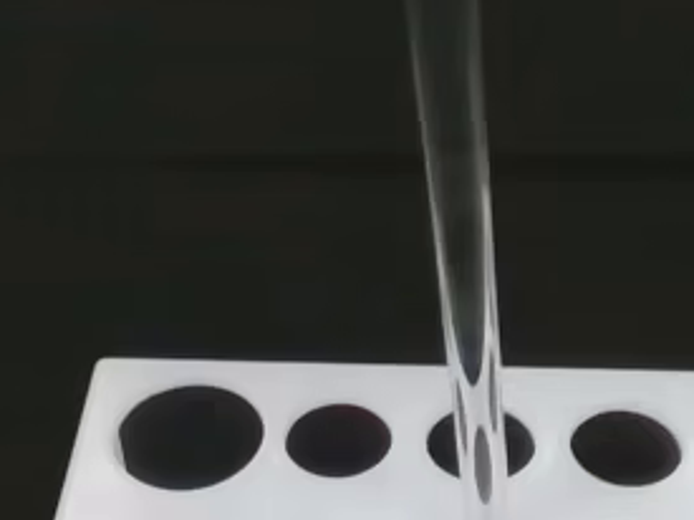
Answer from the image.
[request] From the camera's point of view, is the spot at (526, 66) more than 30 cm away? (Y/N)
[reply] Y
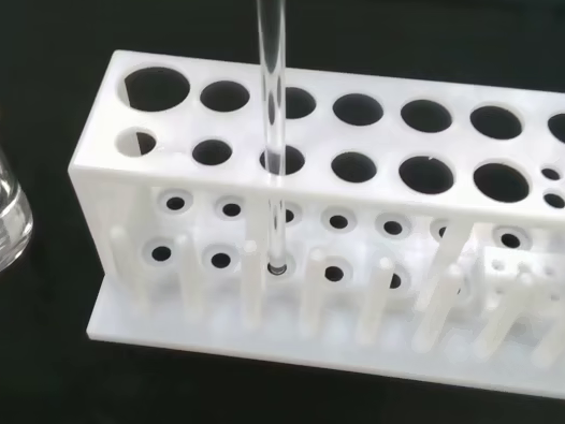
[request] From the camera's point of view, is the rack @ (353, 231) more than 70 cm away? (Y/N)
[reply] N
